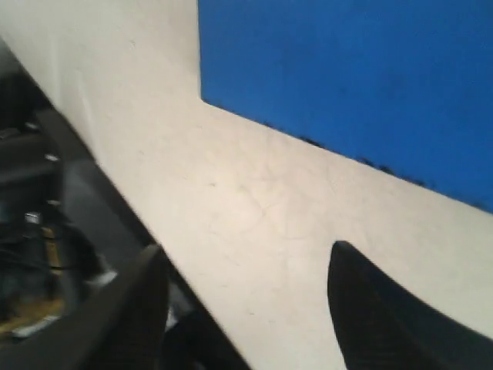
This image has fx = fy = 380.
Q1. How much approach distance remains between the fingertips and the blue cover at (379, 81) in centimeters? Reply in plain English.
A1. Approximately 5.3 centimeters.

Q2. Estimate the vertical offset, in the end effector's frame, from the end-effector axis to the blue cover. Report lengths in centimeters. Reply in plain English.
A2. A correction of 5.3 centimeters up.

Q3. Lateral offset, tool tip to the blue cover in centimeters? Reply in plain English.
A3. My estimate is 5.2 centimeters to the right.

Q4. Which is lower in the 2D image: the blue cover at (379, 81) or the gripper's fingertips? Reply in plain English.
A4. In the 2D image, the gripper's fingertips appear lower than the blue cover at (379, 81).

